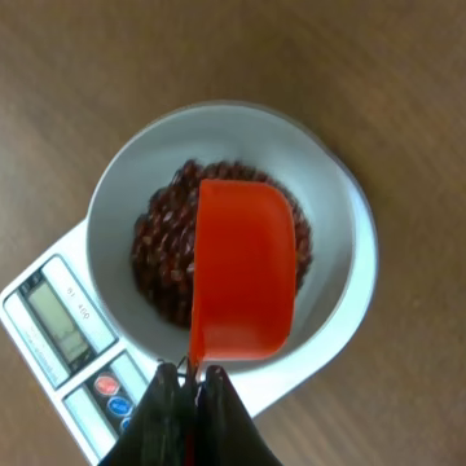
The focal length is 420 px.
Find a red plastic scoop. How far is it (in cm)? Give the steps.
Pixel: (246, 254)
Edges: (195, 273), (294, 278)
Apparent size = sqrt((294 - 195)^2 + (278 - 273)^2) = 99 px
Physical size ≈ 2.3 cm
Distance from the camera = focal length * physical size / apparent size = 420 * 2.3 / 99 = 9.8 cm
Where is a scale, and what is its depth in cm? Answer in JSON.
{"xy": [93, 370], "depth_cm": 25.4}
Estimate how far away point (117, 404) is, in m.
0.250
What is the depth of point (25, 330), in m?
0.267
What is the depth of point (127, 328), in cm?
18.9
